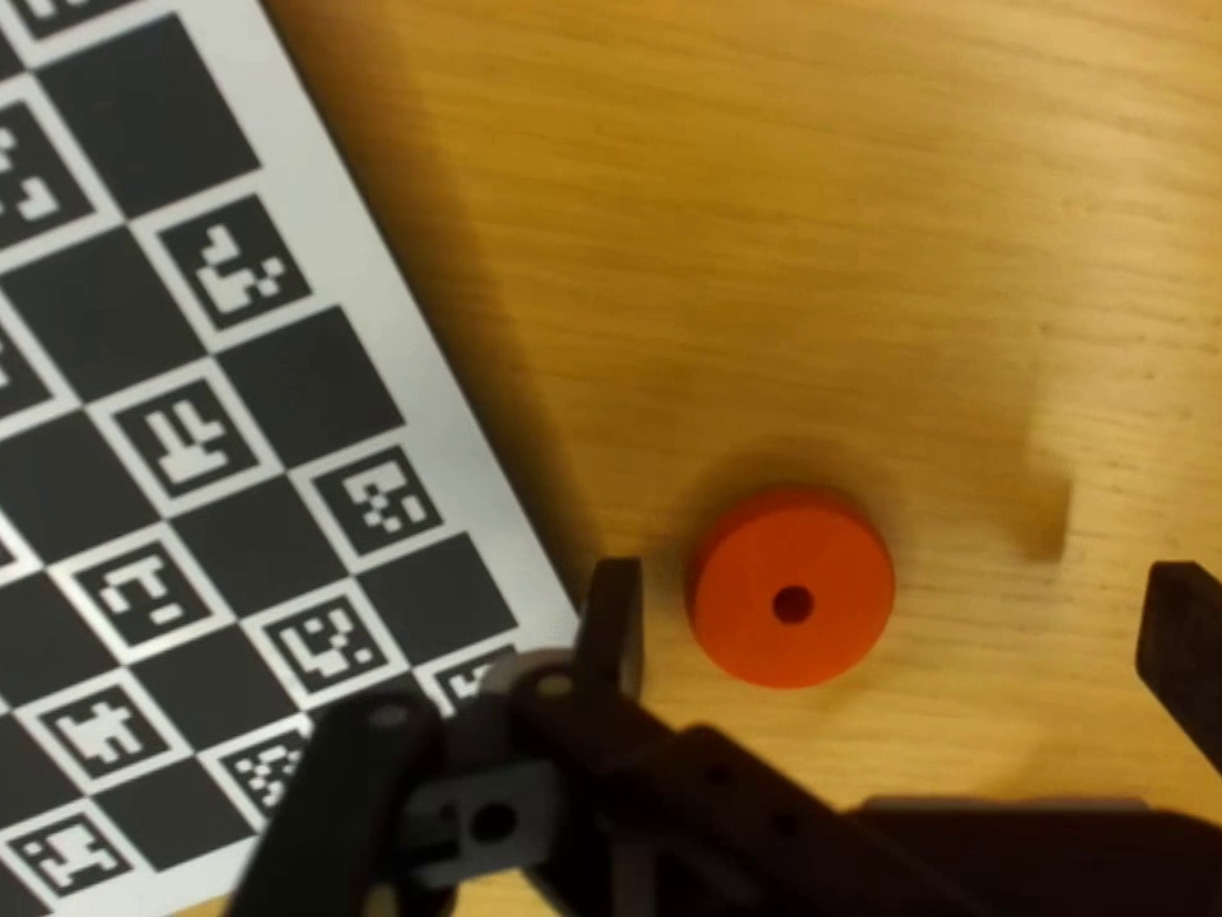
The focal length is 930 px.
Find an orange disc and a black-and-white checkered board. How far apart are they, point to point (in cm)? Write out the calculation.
Orange disc: at (792, 581), depth ~ 16.2 cm
Black-and-white checkered board: at (220, 545), depth ~ 14.7 cm
Gap in the image plane ~ 9.1 cm
Depth gap = 16.2 - 14.7 = 1.5 cm
Straight-line distance = sqrt(gap in the image plane**2 + depth gap**2) = sqrt(9.1**2 + 1.5**2) = 9.2 cm
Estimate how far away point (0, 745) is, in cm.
15.6
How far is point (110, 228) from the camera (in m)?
0.13
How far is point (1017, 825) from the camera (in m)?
0.09
